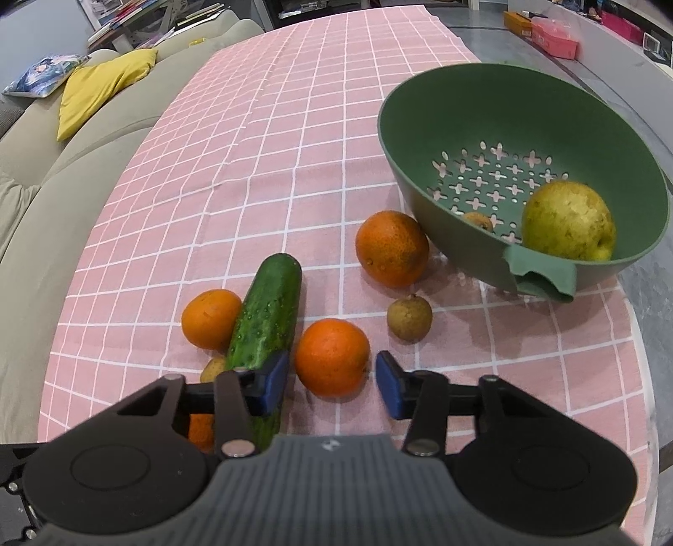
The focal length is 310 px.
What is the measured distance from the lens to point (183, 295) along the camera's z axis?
0.242 m

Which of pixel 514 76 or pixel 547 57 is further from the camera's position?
pixel 547 57

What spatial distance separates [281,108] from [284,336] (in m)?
0.316

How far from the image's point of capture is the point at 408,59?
373 mm

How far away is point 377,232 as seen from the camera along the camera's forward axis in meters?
0.174

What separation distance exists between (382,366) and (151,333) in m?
0.205

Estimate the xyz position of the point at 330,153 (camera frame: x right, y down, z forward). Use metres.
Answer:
(-0.002, -0.125, 0.285)

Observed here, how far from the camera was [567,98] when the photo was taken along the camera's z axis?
0.539ft

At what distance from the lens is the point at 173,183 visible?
334 millimetres

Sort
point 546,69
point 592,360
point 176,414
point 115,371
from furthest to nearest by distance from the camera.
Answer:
point 546,69
point 115,371
point 592,360
point 176,414

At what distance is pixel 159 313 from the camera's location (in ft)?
0.787

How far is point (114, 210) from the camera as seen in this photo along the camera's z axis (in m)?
0.357

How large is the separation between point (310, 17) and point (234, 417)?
2.684 m

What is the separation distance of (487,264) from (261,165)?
0.812ft

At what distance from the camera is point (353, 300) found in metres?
0.205

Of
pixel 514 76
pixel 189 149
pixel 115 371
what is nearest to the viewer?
pixel 514 76

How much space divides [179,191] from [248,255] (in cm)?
15.6

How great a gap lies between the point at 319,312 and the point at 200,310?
77 mm

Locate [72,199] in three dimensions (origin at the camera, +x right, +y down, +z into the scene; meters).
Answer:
(-0.509, -0.164, 0.442)

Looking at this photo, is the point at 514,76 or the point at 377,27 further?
the point at 377,27

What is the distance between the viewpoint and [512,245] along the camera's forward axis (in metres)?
0.107

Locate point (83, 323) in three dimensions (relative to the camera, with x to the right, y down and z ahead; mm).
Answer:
(-275, 45, 265)

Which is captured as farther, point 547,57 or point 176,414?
point 547,57
